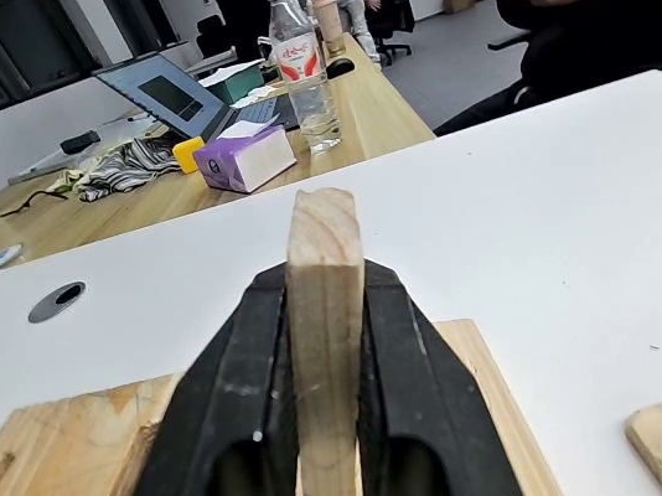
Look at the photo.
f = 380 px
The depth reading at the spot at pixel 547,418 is 6.6 in.
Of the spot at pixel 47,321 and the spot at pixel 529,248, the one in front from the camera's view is the spot at pixel 529,248.
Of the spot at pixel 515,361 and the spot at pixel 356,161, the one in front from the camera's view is the spot at pixel 515,361.
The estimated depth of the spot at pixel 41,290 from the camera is 16.3 in.
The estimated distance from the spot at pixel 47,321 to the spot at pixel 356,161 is 15.5 in.
